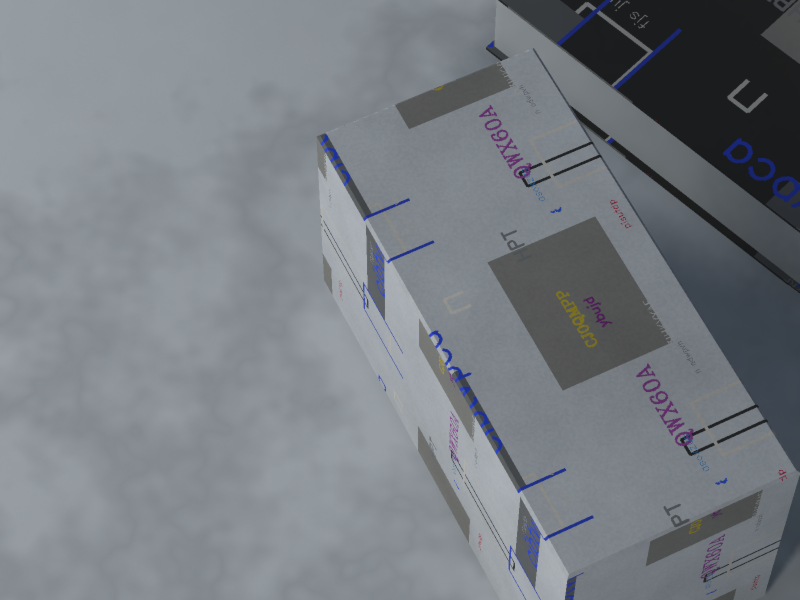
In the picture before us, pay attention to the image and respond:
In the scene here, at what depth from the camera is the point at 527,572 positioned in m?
0.65

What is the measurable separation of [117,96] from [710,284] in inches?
7.04

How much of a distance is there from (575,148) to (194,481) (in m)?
0.14

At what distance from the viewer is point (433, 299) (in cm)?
65.0

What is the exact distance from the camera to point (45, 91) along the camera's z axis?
0.77 meters

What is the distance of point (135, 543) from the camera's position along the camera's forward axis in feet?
2.29

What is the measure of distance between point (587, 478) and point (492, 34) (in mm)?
195

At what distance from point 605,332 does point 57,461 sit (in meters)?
0.16

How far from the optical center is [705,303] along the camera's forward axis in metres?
0.73

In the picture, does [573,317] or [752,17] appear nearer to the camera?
[573,317]

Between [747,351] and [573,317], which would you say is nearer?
[573,317]

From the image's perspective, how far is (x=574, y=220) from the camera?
0.66 meters

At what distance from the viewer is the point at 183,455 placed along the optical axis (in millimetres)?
711

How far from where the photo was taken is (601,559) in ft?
2.02

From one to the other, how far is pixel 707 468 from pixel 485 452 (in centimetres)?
5.3

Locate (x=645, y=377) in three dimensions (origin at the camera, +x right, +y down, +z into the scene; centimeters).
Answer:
(5.9, 1.9, 63.9)

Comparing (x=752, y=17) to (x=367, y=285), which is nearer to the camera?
(x=367, y=285)

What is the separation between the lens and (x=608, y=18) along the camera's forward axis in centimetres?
74.7

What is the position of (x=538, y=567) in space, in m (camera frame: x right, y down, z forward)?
(0.033, 0.064, 0.635)

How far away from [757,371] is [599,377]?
0.10 metres

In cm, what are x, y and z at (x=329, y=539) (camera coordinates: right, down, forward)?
(-1.9, 6.3, 69.9)
